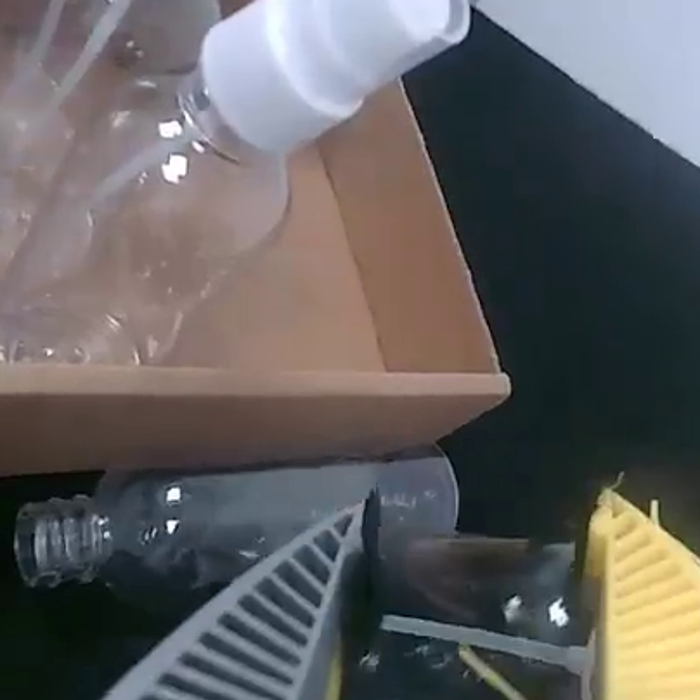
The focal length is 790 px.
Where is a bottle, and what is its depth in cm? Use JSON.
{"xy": [162, 536], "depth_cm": 20.1}
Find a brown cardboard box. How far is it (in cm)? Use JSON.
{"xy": [350, 345], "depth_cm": 28.4}
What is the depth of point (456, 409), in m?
0.249
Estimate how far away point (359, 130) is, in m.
0.306
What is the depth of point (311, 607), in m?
0.103
